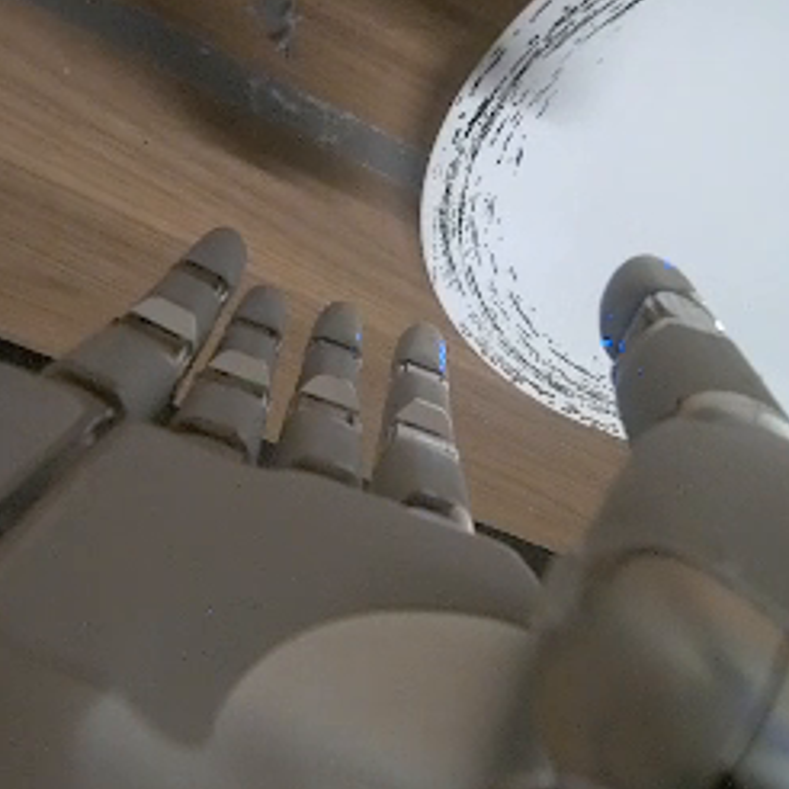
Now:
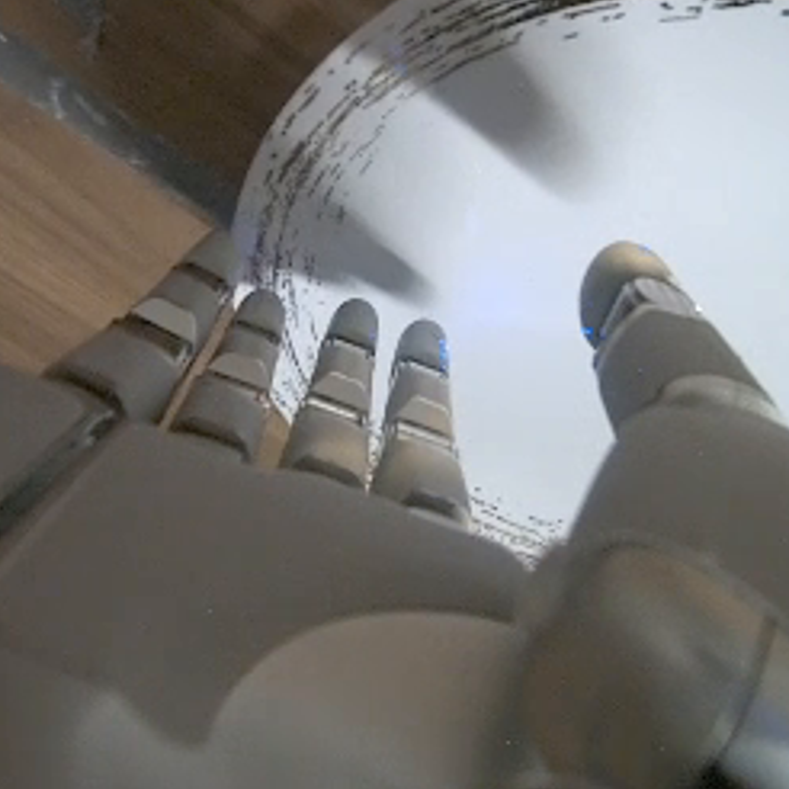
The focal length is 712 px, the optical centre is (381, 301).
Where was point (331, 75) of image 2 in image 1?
[516, 35]
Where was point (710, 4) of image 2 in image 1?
out of view
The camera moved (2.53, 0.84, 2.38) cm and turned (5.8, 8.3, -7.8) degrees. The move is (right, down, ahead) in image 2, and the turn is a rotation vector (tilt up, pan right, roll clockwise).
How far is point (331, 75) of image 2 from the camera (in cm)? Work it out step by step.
Match in image 1: (516, 35)
Lens distortion: small, but non-square pixels can throw off triangulation
Estimated depth ~ 17.0 cm
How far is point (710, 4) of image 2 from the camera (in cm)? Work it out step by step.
Match in image 1: out of view, so can't triangulate
Estimated depth ~ 15.0 cm
